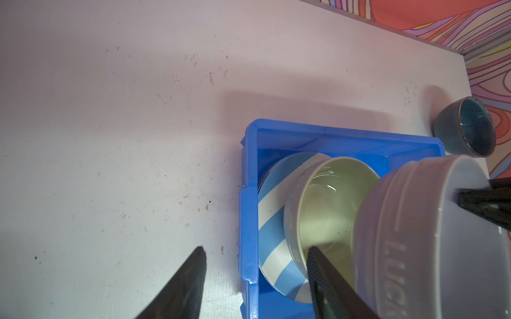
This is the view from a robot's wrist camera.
| lateral and vertical end effector move to the blue-white striped plate at (284,277) (mm) | right 39, down 156 |
| range to the blue-white striped plate at (284,277) (mm) | 241 |
